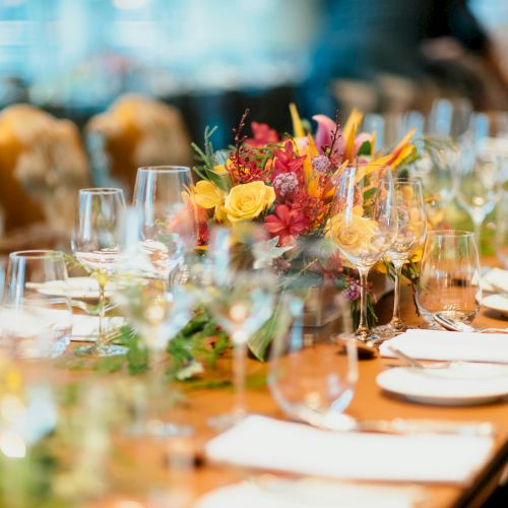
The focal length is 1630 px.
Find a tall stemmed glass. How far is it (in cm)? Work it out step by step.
Location: (240, 296)
Edges: (232, 424), (240, 223)
Size in the image = √((240 - 232)² + (424 - 223)²) = 201 px
Physical size ≈ 20.1 cm
Depth = focal length × physical size / size in the image = 1630 × 20.1 / 201 = 163.0 cm
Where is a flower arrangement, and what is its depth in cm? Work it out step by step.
Location: (286, 179)
Edges: (190, 193), (414, 159)
Size in the image = √((414 - 190)² + (193 - 159)²) = 227 px
Physical size ≈ 27.7 cm
Depth = focal length × physical size / size in the image = 1630 × 27.7 / 227 = 198.9 cm
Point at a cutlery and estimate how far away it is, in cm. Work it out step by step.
Location: (406, 426)
Edges: (321, 424), (494, 428)
Size in the image = √((494 - 321)² + (428 - 424)²) = 173 px
Physical size ≈ 16.7 cm
Depth = focal length × physical size / size in the image = 1630 × 16.7 / 173 = 157.3 cm
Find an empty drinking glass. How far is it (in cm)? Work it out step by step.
Location: (100, 249)
Edges: (98, 188), (102, 355)
Size in the image = √((102 - 98)² + (355 - 188)²) = 167 px
Physical size ≈ 19.9 cm
Depth = focal length × physical size / size in the image = 1630 × 19.9 / 167 = 194.2 cm
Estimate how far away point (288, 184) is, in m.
1.955
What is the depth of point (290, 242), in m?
1.923
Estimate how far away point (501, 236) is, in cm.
266.3
